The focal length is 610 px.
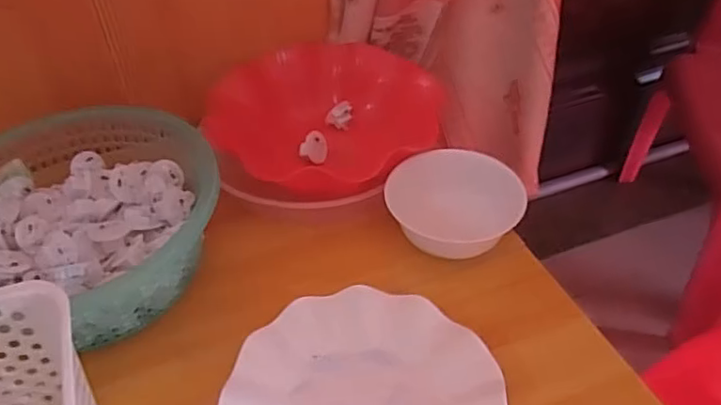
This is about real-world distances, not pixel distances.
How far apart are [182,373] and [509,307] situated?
0.264 metres

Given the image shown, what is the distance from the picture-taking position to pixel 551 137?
132.7cm

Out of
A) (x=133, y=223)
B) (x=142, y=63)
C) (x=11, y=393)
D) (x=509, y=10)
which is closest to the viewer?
(x=11, y=393)

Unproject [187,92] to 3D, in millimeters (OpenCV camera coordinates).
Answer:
(-179, -114, 626)

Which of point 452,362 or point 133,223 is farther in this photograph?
point 133,223

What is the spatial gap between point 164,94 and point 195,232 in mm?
221

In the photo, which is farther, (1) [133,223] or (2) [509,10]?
(2) [509,10]

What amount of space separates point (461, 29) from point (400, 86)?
0.419 feet

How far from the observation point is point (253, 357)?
443mm

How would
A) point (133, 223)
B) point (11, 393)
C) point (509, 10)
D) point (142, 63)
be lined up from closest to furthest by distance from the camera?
point (11, 393)
point (133, 223)
point (142, 63)
point (509, 10)

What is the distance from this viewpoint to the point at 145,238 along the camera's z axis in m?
0.483

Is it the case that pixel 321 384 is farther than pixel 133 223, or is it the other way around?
pixel 133 223

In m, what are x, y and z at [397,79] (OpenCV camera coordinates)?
(0.038, -0.130, 0.653)

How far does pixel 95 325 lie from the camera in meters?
0.438

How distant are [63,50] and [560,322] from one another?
51.1 cm

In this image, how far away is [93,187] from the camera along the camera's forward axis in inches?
20.44

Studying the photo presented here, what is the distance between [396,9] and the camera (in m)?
0.637

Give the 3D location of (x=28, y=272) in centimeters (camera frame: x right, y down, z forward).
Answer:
(-24.9, 5.2, 44.8)

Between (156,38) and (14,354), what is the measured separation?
329 millimetres

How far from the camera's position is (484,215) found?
1.727 ft

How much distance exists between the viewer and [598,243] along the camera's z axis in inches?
47.23

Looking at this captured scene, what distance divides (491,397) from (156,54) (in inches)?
17.40

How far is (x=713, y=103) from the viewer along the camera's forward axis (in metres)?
0.990
